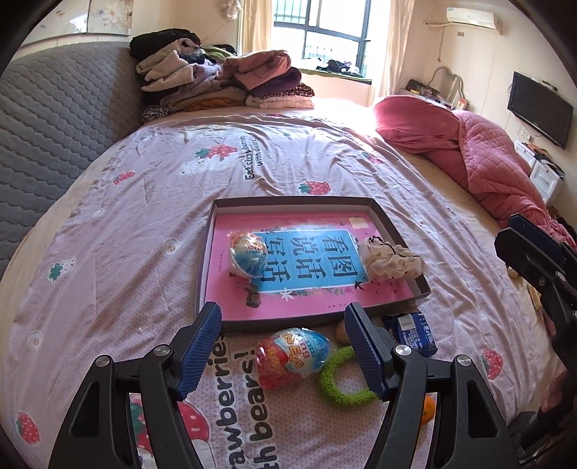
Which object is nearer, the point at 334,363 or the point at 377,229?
the point at 334,363

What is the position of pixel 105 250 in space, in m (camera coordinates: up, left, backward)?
(-0.005, 0.309, -0.292)

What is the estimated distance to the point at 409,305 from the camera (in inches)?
9.97

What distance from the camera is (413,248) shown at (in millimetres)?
357

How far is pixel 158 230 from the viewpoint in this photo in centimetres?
33.4

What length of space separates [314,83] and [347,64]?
2.507ft

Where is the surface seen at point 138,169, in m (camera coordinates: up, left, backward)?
(0.206, 0.386, -0.469)

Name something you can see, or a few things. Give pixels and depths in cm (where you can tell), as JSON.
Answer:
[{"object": "grey padded headboard", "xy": [54, 125]}, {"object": "shallow brown box", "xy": [211, 253], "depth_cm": 31.6}, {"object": "pink quilt", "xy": [487, 162]}, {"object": "green ring", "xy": [343, 382]}, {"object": "egg-shaped toy", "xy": [249, 254], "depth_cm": 25.8}, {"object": "white scrunchie", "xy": [391, 262], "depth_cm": 26.1}]

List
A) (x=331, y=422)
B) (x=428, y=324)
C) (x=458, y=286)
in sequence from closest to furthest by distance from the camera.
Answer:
(x=331, y=422), (x=428, y=324), (x=458, y=286)

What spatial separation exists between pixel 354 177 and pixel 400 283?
0.31m

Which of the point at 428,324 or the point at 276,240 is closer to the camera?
the point at 428,324

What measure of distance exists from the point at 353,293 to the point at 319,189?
259mm

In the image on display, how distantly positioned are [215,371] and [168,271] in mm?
154

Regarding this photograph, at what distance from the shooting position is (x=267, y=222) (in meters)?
0.37

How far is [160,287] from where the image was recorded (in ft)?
0.87

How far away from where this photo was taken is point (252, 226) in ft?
1.20

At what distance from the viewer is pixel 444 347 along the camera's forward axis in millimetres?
222

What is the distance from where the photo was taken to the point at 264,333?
240mm
